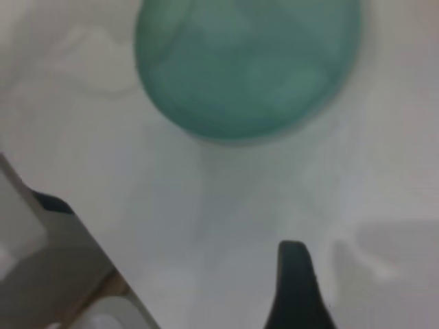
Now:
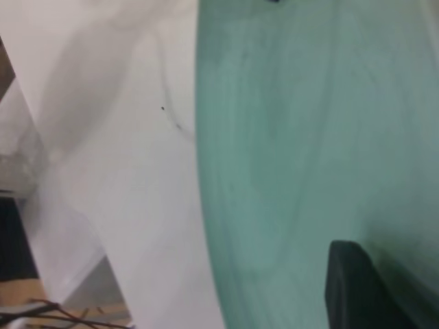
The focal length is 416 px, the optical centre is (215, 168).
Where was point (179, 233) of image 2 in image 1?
[171, 197]
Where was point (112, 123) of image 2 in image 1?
[79, 103]
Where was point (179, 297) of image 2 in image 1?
[177, 253]
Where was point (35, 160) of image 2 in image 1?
out of view
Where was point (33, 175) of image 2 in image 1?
out of view
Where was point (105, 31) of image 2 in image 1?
[61, 17]
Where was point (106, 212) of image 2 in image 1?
[80, 189]
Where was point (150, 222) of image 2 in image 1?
[136, 191]
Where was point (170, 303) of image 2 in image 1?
[167, 261]
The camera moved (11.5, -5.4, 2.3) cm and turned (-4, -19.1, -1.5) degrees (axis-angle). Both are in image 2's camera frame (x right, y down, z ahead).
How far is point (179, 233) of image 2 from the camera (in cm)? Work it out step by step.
Same point in image 1: (171, 197)
Lens distortion: small
Without the rotation = (171, 197) rotated by (4, 19.1, 1.5) degrees = (311, 169)
Disparity in x = 311 - 179 = 132 px
Pixels from centre = 311 - 215 = 96 px
Depth = (focal length · move right - pixels from centre · move ahead) / disparity = (416 · 11.5 - 96 · 2.3) / 132 = (4784 - 220.8) / 132 = 4563.2 / 132 = 34.6 cm
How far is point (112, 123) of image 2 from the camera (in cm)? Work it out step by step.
Same point in image 1: (79, 103)
Lens distortion: small
Without the rotation = (79, 103) rotated by (4, 19.1, 1.5) degrees = (224, 75)
Disparity in x = 224 - 112 = 112 px
Pixels from centre = 224 - 215 = 9 px
Depth = (focal length · move right - pixels from centre · move ahead) / disparity = (416 · 11.5 - 9 · 2.3) / 112 = (4784 - 20.7) / 112 = 4763.3 / 112 = 42.5 cm
